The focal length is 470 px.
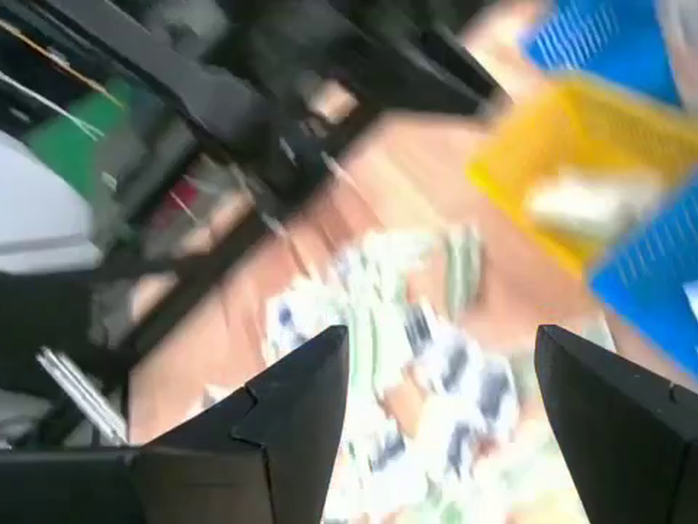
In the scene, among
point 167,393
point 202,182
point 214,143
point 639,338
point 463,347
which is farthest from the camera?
point 202,182

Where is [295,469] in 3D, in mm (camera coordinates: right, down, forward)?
(-8, 30, 70)

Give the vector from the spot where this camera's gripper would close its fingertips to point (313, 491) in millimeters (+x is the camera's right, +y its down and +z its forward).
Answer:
(-29, 20, -28)

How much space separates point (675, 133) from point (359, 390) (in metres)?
0.300

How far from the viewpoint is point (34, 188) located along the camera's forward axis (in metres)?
3.108

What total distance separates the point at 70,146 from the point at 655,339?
143.09 inches

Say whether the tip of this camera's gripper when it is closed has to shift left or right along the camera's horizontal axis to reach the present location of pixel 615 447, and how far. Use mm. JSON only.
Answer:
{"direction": "right", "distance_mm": 18}

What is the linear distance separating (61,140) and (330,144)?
318.0 cm

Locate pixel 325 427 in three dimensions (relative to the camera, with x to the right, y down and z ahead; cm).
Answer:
(-0.4, 2.9, 8.5)

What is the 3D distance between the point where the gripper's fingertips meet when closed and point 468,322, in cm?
26.9

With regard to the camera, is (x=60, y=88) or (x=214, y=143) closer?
(x=214, y=143)

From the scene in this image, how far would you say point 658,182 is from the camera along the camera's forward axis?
12.15 inches

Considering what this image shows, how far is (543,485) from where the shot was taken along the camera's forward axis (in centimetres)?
27.1

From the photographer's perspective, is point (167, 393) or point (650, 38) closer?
point (650, 38)

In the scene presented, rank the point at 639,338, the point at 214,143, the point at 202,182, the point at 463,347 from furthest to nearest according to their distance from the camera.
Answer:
the point at 202,182, the point at 214,143, the point at 463,347, the point at 639,338

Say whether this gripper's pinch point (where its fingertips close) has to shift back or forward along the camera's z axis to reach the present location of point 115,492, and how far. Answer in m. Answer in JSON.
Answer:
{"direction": "back", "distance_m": 0.070}

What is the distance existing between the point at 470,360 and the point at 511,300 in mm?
55

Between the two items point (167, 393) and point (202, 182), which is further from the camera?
point (202, 182)

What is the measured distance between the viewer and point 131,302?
803 millimetres

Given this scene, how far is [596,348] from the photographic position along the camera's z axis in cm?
8.5

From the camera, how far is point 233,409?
6.9 centimetres

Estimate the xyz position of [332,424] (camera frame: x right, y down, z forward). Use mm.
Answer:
(-3, 30, 89)

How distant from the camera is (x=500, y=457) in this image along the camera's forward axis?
0.296 m

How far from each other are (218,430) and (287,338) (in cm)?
44.6

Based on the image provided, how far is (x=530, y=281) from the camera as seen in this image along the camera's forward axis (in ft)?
1.139

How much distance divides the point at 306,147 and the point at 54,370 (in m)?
0.424

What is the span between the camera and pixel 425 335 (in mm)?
386
